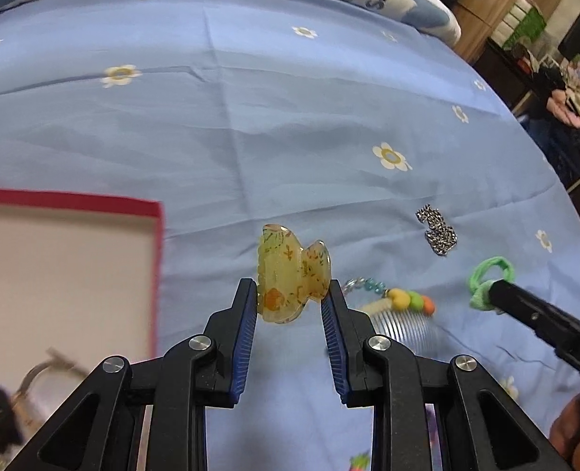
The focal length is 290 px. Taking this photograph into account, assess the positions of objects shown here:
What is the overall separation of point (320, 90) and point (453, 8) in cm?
209.4

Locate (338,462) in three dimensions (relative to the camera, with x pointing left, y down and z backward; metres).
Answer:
(-0.031, 0.149, -0.147)

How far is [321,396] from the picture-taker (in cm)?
17.1

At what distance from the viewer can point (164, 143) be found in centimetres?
23.0

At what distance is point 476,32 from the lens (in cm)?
131.6

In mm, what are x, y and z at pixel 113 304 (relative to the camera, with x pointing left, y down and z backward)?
(112, 46, -159)

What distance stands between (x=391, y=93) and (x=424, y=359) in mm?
437

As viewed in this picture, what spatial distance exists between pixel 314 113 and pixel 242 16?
28.3 cm

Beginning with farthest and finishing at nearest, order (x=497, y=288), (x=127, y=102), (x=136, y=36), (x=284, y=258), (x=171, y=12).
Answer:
(x=171, y=12)
(x=136, y=36)
(x=127, y=102)
(x=497, y=288)
(x=284, y=258)

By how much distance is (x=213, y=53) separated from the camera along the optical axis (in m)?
0.317

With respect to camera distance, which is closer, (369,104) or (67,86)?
(67,86)

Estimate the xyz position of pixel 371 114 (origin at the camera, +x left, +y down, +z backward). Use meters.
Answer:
(-0.108, -0.158, -0.351)

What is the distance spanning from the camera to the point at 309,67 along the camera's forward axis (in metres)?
0.365

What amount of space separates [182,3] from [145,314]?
53.1 cm

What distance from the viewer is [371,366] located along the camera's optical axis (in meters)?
0.075

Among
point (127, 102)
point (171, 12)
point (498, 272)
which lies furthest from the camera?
point (171, 12)

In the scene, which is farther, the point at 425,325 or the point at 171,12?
the point at 171,12

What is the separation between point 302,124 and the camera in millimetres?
293

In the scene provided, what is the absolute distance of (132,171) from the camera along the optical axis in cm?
20.9

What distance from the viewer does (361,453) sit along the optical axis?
15.3cm

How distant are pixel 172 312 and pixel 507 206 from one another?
1.525 feet

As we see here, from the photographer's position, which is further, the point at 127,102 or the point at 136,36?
the point at 136,36

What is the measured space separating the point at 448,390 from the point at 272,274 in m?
0.077
